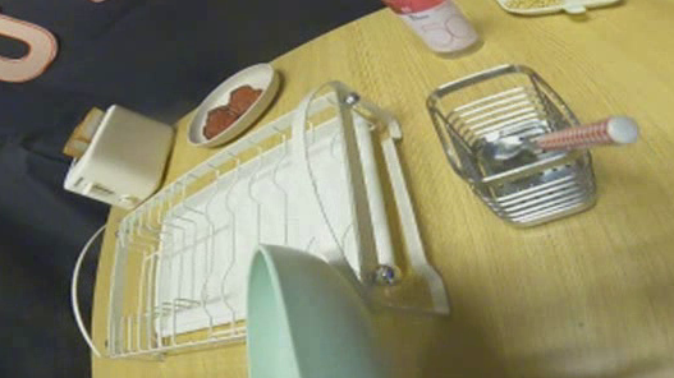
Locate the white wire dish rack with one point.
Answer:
(233, 224)

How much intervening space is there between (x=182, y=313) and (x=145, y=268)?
0.16m

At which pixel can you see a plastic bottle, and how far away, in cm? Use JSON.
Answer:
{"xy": [422, 3], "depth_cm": 37.3}

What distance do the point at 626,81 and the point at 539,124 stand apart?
0.340 feet

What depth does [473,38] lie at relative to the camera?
1.314 feet

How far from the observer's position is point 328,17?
665 mm

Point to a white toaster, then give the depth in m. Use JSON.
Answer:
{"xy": [120, 156], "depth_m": 0.650}

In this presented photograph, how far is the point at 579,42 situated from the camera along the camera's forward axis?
33.2 cm

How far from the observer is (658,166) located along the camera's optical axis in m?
0.24

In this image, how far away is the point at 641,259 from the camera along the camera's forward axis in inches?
8.74

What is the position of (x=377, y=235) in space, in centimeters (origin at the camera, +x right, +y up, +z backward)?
(3.3, -4.3, -33.8)

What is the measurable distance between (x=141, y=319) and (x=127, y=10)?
1.972ft

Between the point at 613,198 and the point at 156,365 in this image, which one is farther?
the point at 156,365

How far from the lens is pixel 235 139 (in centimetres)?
60.9

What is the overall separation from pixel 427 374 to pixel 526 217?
156 mm

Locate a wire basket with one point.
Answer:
(517, 143)

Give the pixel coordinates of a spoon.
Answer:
(585, 134)

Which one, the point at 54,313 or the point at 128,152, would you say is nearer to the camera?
the point at 128,152

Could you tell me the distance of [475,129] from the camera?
315mm

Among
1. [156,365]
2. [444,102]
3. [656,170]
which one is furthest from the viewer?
[156,365]

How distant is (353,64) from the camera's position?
52.6 cm

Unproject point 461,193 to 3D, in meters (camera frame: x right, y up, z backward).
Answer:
(0.101, -0.002, -0.336)
